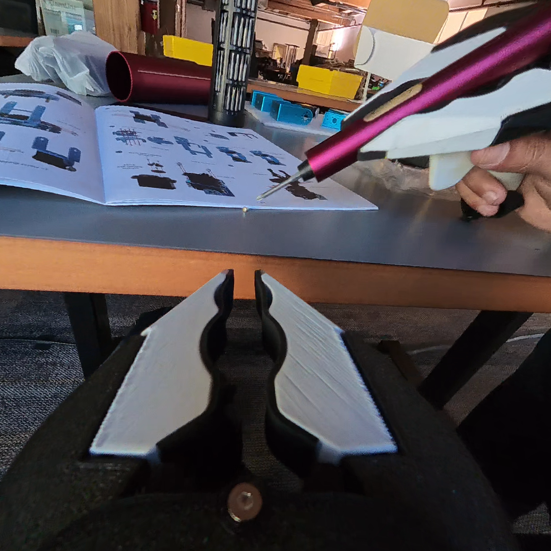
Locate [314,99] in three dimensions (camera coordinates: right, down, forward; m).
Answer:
(0.153, -0.722, 1.391)

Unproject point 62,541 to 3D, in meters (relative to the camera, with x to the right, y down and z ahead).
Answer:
(-0.032, 0.040, 0.040)

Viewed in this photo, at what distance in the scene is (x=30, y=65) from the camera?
42.7cm

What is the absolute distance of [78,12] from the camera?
3.200 m

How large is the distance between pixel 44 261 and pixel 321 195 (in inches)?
8.21

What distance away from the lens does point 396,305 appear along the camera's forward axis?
210 millimetres

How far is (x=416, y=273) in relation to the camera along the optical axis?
0.198 m

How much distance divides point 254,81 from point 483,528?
1678 mm

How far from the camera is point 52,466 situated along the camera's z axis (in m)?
0.053

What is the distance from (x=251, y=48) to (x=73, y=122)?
0.902 feet

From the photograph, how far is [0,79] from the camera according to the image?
43.7cm

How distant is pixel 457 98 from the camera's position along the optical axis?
177 mm

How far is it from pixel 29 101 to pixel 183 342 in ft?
1.047

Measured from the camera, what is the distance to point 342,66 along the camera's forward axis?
5.093m

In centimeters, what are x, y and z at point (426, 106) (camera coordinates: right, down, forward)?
(7.8, -8.7, 17.9)

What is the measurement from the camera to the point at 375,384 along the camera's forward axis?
0.078 m
